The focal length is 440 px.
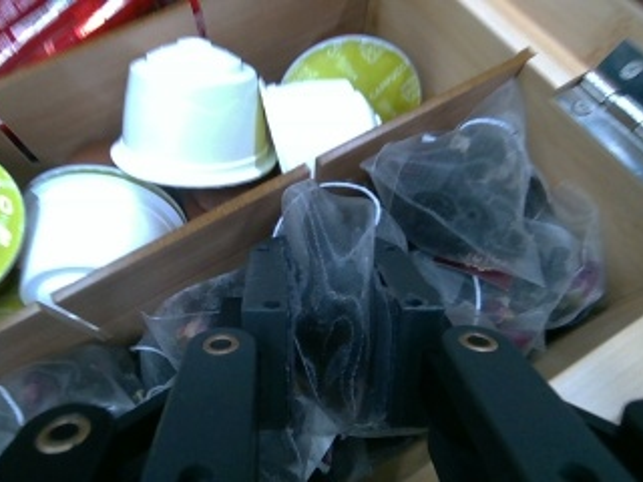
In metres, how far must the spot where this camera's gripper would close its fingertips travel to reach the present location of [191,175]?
0.046

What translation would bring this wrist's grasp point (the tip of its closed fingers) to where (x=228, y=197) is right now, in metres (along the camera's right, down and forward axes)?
(-0.028, -0.022, 0.022)

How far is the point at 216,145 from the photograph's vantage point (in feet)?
0.402

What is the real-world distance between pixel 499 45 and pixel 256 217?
9.1 cm

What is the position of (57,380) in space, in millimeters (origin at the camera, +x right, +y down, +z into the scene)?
(-67, 35, 104)

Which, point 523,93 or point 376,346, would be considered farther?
point 523,93

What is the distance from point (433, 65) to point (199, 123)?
8.4 centimetres

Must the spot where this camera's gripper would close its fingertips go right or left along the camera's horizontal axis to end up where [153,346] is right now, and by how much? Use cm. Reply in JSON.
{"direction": "left", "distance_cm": 4.1}

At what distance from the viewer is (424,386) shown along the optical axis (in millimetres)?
81

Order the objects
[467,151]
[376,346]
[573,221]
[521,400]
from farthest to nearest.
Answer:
1. [573,221]
2. [467,151]
3. [376,346]
4. [521,400]

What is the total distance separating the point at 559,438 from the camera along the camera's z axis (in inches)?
2.14

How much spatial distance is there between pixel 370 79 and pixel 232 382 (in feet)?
0.387

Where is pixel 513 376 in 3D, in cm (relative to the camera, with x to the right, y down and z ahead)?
(2.8, 2.0, 6.5)

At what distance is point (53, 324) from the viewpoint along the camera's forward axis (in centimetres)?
9.7

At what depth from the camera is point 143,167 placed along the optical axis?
12.1 cm

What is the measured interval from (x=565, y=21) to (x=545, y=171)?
0.135ft

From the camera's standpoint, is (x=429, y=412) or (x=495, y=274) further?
(x=495, y=274)

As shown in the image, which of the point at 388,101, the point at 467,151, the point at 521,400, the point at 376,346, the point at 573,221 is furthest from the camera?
the point at 388,101

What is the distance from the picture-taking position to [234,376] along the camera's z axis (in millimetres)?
63

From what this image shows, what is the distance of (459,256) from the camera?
11.4 cm

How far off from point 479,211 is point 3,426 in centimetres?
12.7

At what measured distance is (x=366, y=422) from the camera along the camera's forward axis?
8.7cm

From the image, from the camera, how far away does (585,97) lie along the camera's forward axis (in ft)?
0.404

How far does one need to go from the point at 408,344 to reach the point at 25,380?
0.094 meters

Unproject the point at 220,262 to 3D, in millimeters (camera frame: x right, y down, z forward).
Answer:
(-24, 5, 99)

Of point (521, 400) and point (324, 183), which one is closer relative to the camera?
point (521, 400)

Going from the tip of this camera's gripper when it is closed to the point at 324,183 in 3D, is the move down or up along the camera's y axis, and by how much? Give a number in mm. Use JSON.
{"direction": "up", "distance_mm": 21}
